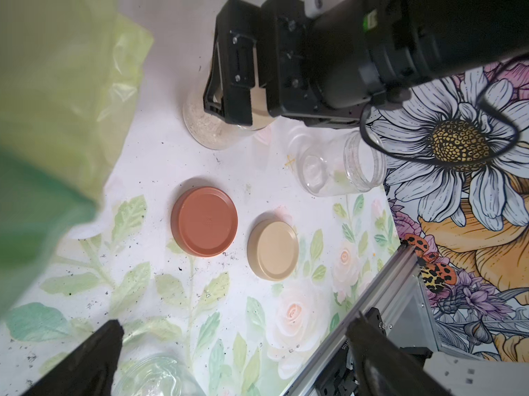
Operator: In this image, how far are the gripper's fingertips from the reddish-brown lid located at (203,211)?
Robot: I'd put it at 196mm.
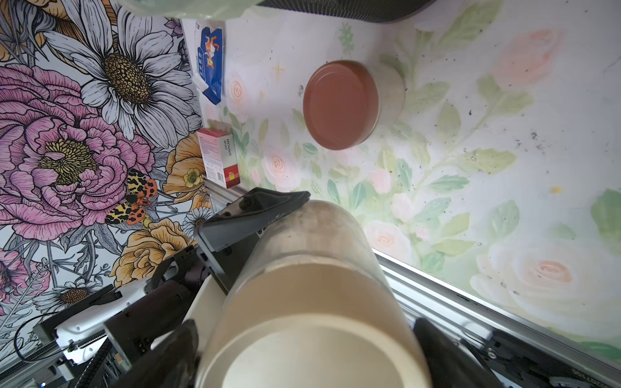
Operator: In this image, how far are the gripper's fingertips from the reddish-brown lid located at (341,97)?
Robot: I'd put it at 196mm.
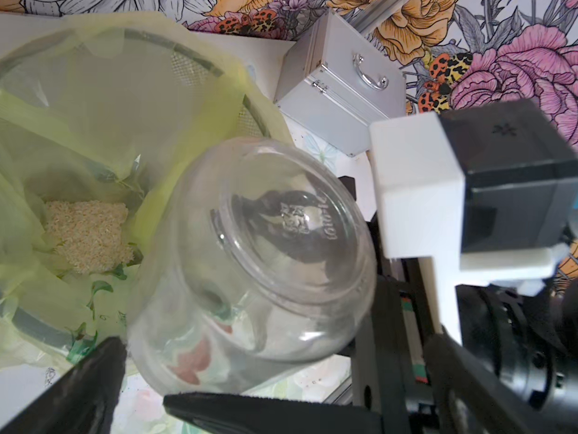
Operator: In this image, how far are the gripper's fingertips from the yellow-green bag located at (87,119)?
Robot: I'd put it at 248mm.
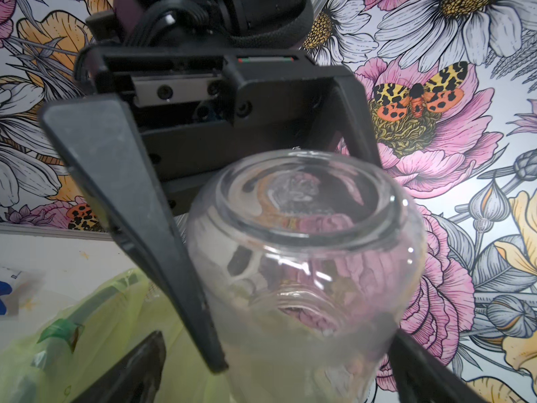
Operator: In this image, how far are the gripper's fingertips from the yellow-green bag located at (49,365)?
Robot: I'd put it at 114mm.
